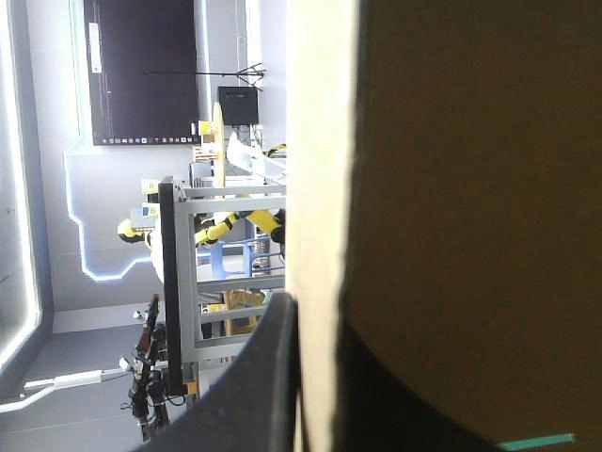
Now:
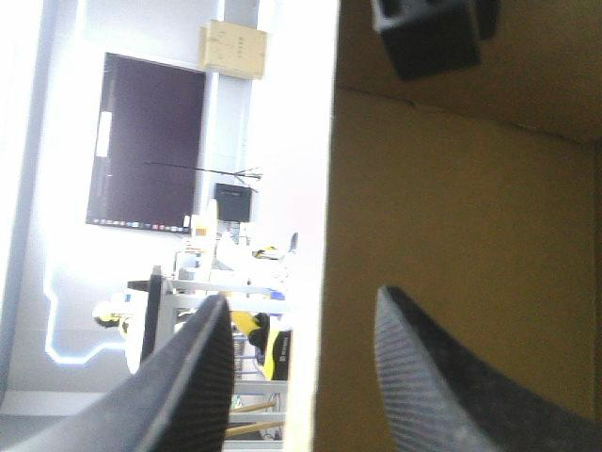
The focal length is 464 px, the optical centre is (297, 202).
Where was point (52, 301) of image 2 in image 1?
[79, 225]
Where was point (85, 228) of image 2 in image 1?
[95, 150]
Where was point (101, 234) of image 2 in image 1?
[112, 154]
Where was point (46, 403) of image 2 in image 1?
[94, 316]
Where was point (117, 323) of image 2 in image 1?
[142, 237]
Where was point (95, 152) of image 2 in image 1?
[89, 68]
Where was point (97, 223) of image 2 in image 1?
[106, 143]
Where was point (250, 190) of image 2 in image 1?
[255, 89]
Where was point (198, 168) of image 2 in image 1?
[198, 72]
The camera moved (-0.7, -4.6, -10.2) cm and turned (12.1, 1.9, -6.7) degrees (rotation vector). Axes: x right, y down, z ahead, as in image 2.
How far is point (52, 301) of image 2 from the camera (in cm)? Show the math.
Match in image 1: (79, 225)
Lens distortion: small
With the camera's turn undone = (79, 225) rotated by (-12.1, -1.9, 6.7) degrees = (46, 299)
Disparity in x = 46 - 52 = -6 px, too small to triangulate
Depth ~ 494.7 cm
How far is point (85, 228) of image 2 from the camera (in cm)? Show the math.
Match in image 1: (95, 150)
Lens distortion: small
With the camera's turn undone = (95, 150) rotated by (-12.1, -1.9, 6.7) degrees = (80, 224)
Disparity in x = 80 - 85 = -5 px, too small to triangulate
Depth ~ 501.0 cm
